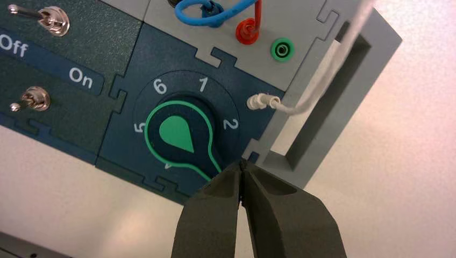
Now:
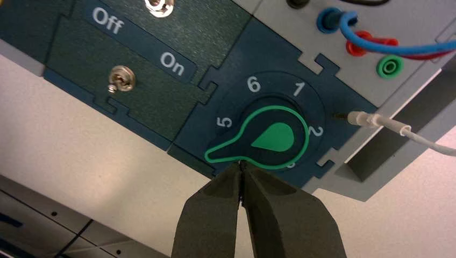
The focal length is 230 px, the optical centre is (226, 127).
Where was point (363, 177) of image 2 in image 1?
[294, 165]
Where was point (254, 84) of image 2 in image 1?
[160, 86]
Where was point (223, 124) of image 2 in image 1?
[140, 130]
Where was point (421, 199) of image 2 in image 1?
[388, 185]
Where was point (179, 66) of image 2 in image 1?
[87, 79]
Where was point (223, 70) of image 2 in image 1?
[129, 77]
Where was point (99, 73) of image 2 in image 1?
[15, 97]
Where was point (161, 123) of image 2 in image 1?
[82, 137]
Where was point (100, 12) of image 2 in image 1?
[4, 39]
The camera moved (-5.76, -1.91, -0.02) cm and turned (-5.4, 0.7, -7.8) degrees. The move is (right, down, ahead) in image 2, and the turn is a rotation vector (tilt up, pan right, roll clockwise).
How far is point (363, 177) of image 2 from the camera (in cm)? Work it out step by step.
Same point in image 1: (294, 165)
Lens distortion: small
Without the rotation = (294, 165) rotated by (5.4, -0.7, 7.8) degrees = (286, 151)
Parallax in x = 286 - 363 = -77 px
Pixels from centre = 286 - 226 = 60 px
Depth = (focal length * move right - pixels from centre * move ahead) / parallax = (230 * (-5.76) - 60 * (-0.02)) / (-77) = (-1324.8 - (-1.2)) / (-77) = -1323.6 / (-77) = 17.2 cm
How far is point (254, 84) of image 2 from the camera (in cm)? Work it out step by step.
Same point in image 1: (160, 86)
Lens distortion: small
Without the rotation = (160, 86) rotated by (5.4, -0.7, 7.8) degrees = (163, 54)
Parallax in x = 163 - 254 = -91 px
Pixels from centre = 163 - 226 = -63 px
Depth = (focal length * move right - pixels from centre * move ahead) / parallax = (230 * (-5.76) - (-63) * (-0.02)) / (-91) = (-1324.8 - 1.26) / (-91) = -1326.06 / (-91) = 14.6 cm
